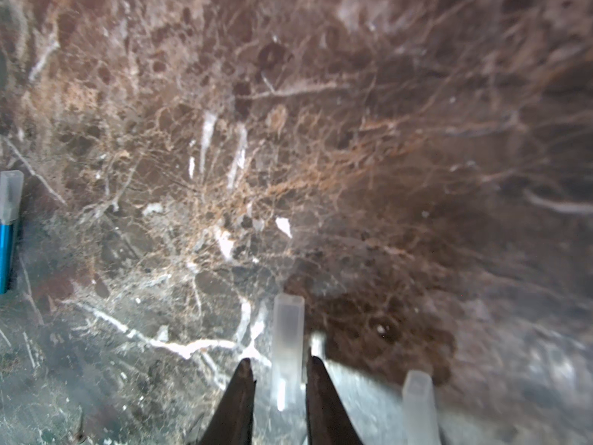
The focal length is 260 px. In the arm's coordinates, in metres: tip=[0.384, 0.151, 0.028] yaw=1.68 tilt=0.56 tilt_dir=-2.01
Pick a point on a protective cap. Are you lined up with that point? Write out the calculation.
Protective cap: pixel (12, 177)
Where the gripper would land: (289, 353)
Gap right in the image: about -0.223 m
Gap up in the image: about 0.062 m
Image right, in the arm's axes = (cos(yaw), sin(yaw)) = (cos(1.68), sin(1.68)) = (-0.109, 0.994)
Image up, in the arm's axes = (-sin(yaw), cos(yaw)) = (-0.994, -0.109)
Move = gap right * image right + gap up * image up = -0.223 * (-0.109, 0.994) + 0.062 * (-0.994, -0.109) = (-0.037, -0.228) m
Goal = tip + move = (0.384, 0.151) + (-0.037, -0.228) = (0.347, -0.077) m
Distance to move = sqrt((-0.037)^2 + (-0.228)^2) = 0.231 m
Lined up (within 0.02 m)? 0.231 >= 0.02, so no
